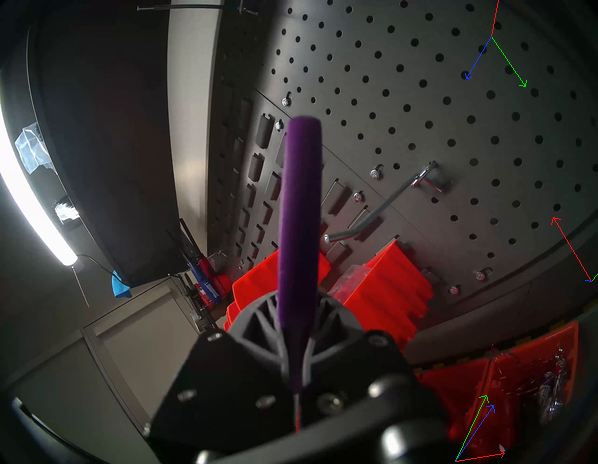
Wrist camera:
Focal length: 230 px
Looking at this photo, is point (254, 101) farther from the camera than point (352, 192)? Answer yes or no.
yes

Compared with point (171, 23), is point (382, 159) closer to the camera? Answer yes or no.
yes

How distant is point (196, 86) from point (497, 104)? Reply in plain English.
Point (497, 104) and point (196, 86) sit about 0.495 meters from each other.

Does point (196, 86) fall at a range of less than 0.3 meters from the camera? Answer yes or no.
no

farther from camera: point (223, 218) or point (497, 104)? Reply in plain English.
Of point (223, 218) and point (497, 104), the one farther from the camera is point (223, 218).

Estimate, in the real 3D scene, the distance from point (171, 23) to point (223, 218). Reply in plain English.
The distance of point (171, 23) from point (223, 218) is about 0.475 meters.

